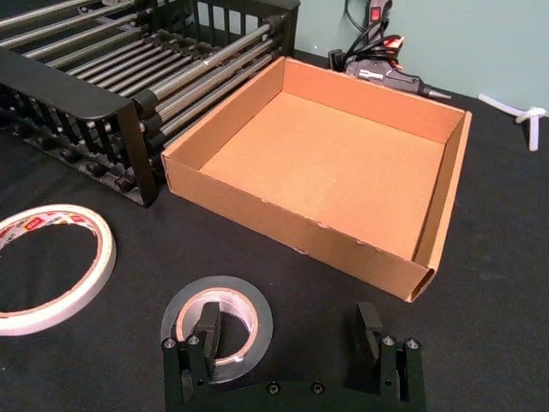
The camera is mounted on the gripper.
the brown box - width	20.2 centimeters
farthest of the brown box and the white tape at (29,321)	the brown box
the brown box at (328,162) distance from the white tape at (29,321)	24.9 centimeters
